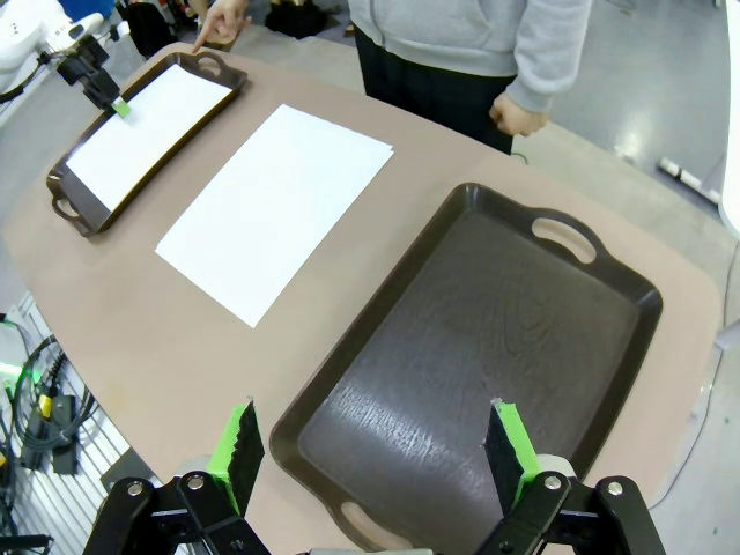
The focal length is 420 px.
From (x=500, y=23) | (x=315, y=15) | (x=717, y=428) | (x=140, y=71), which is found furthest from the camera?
(x=315, y=15)

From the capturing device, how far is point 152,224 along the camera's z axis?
561 millimetres

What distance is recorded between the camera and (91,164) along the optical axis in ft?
2.101

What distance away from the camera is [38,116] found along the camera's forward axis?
2.340 m

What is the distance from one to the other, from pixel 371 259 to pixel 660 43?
277.3cm

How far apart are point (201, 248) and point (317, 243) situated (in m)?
0.164

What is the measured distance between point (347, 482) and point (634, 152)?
73.17 inches

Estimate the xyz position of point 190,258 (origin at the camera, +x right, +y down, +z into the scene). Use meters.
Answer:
(-0.248, -0.042, 0.527)

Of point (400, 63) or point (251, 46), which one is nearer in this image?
point (400, 63)

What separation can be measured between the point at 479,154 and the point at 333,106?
239 millimetres

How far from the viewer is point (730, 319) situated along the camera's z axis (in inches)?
48.61

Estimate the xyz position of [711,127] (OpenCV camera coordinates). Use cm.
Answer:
(180.2, -86.4, 157.1)

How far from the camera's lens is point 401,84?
0.710 meters

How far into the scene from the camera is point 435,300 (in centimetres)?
45.8

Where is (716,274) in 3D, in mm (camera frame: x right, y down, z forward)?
(1406, -62, 1300)

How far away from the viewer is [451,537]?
0.357 meters

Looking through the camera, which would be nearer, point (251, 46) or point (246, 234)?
point (246, 234)

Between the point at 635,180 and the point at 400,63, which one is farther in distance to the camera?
the point at 635,180

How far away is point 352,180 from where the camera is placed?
1.772 ft

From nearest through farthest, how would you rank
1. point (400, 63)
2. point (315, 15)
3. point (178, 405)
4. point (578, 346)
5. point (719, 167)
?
point (578, 346)
point (178, 405)
point (400, 63)
point (719, 167)
point (315, 15)

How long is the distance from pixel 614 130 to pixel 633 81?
0.485 m

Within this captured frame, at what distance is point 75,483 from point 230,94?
2.437 ft

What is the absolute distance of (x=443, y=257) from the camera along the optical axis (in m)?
0.477
